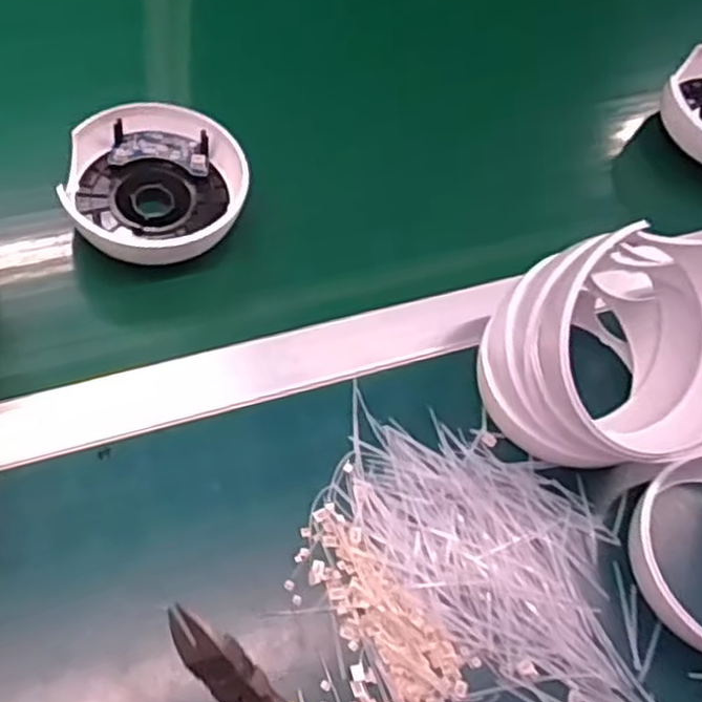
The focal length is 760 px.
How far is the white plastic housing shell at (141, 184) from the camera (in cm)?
48.5
